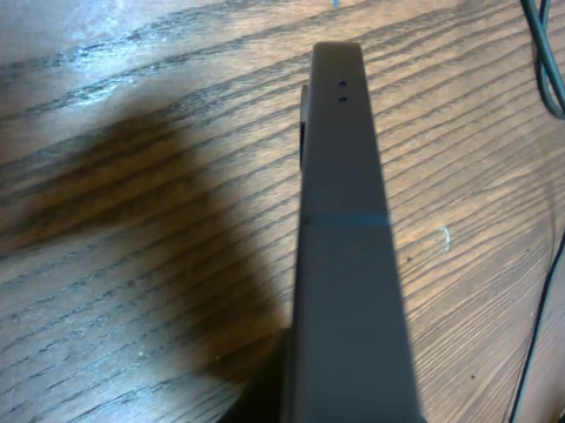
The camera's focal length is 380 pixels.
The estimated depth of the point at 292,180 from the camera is 0.141 meters.
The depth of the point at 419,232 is 0.191 meters.
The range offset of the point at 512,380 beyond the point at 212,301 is 0.184 meters.
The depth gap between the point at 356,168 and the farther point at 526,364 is 0.255 meters.
